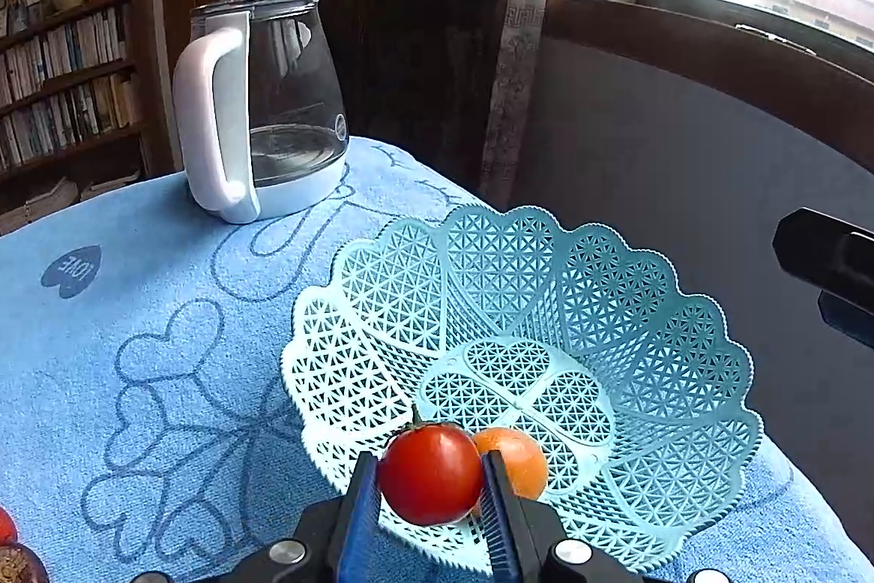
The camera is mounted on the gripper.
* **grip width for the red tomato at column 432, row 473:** 26 millimetres
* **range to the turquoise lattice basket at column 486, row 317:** 270 millimetres
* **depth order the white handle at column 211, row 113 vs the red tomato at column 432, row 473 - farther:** The white handle
